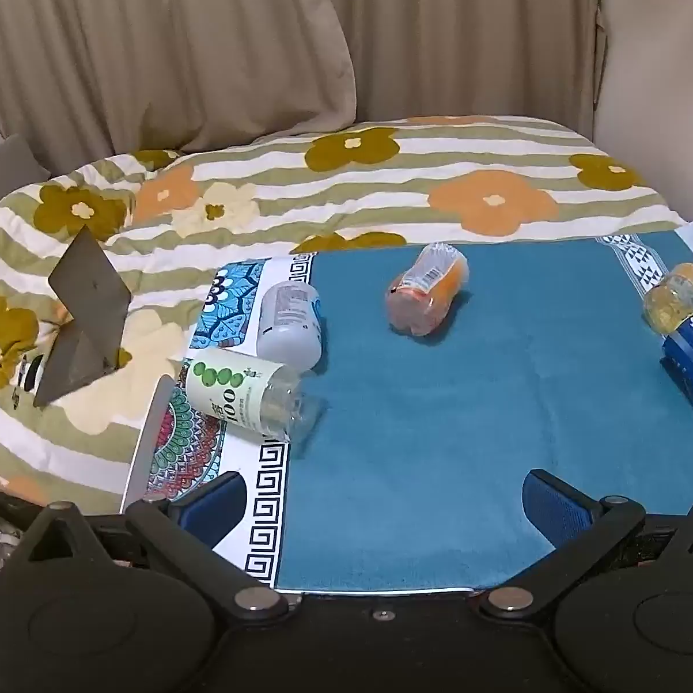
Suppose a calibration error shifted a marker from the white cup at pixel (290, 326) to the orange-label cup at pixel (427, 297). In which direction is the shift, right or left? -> Right
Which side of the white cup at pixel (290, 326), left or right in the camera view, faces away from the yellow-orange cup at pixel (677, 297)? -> Left
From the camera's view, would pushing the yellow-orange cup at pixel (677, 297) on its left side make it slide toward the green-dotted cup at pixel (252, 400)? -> No
